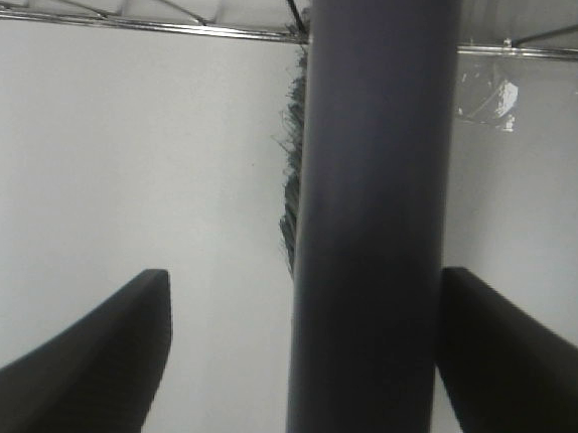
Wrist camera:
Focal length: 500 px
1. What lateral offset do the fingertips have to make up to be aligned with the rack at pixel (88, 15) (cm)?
Left by 8.3 cm
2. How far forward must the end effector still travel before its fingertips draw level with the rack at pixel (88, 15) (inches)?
~4.4 in
